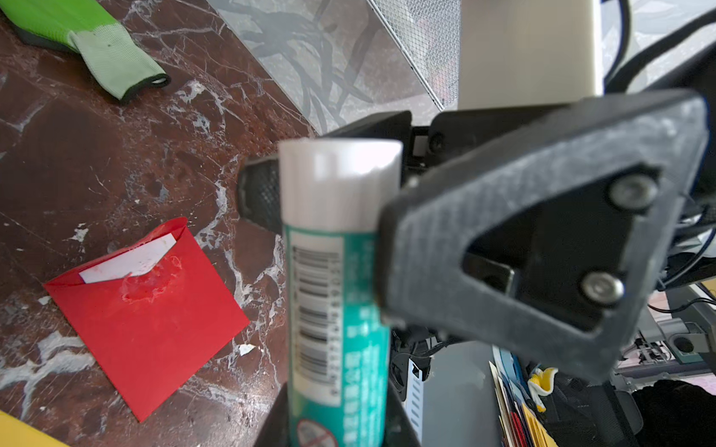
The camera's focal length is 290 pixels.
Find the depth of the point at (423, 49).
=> Around 45.3 cm.
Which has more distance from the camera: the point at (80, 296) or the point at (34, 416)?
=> The point at (80, 296).
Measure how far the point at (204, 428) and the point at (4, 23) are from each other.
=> Around 36.2 cm.
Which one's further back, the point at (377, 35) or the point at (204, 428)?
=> The point at (377, 35).
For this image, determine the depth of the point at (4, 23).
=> Around 22.8 cm.
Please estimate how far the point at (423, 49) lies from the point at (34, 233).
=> Around 49.2 cm.
